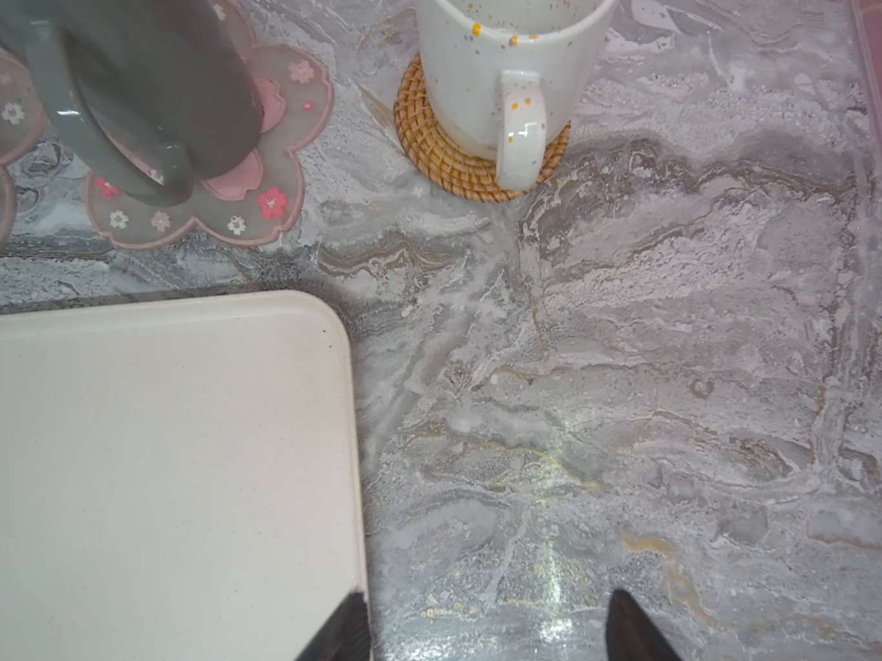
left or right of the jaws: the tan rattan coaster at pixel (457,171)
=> left
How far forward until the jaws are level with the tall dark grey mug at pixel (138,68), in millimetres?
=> 150
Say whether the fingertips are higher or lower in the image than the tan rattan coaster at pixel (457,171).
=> lower
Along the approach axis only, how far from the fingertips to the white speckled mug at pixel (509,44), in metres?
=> 0.143
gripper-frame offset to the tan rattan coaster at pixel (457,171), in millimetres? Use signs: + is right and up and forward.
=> (-13, 68, 222)
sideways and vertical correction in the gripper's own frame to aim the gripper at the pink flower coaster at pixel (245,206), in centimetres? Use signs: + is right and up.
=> (-13.6, 5.2)
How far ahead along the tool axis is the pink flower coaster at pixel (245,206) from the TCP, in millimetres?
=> 207
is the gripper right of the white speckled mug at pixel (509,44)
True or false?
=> false
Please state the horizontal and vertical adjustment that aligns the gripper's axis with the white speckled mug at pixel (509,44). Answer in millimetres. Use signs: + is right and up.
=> (12, 116)
